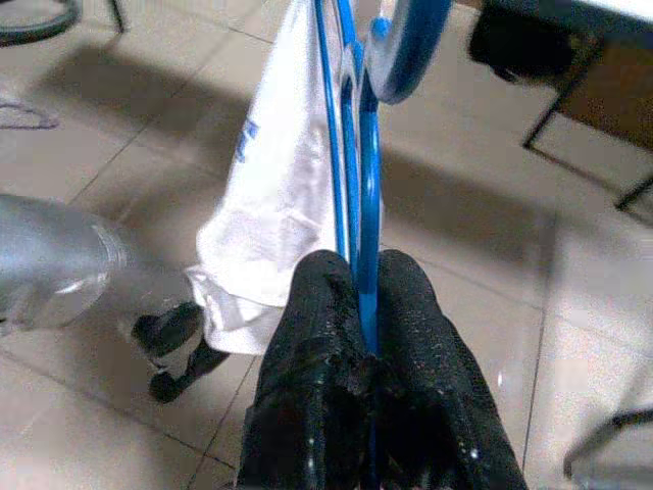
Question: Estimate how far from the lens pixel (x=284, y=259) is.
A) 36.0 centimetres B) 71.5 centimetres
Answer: A

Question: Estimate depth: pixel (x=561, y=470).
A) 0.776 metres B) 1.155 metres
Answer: A

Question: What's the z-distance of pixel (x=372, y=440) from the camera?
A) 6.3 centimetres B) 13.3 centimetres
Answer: A

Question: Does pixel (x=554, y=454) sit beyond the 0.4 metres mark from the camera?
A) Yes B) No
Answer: A

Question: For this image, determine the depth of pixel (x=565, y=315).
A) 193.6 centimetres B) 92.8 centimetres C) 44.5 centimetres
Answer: B

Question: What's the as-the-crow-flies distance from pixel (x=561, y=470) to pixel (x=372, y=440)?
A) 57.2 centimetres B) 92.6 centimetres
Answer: B

